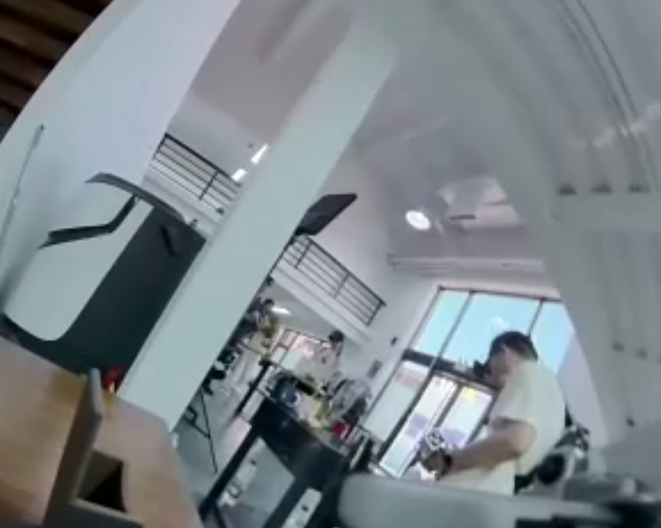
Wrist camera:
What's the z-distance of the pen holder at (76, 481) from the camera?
0.4 feet

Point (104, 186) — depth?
4.4 feet

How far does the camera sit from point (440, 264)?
26.4 feet

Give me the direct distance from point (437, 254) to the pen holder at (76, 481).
27.6 feet

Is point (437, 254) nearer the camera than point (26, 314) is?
No

